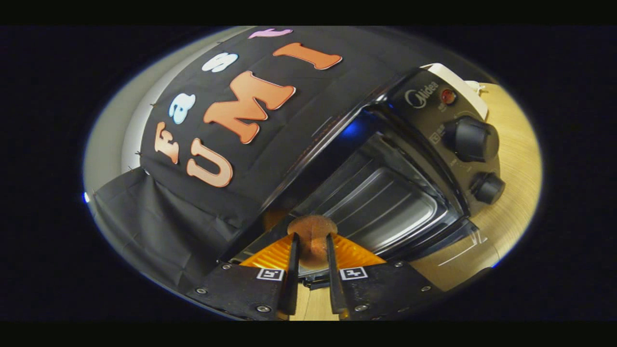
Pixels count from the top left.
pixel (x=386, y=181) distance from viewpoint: 202 mm
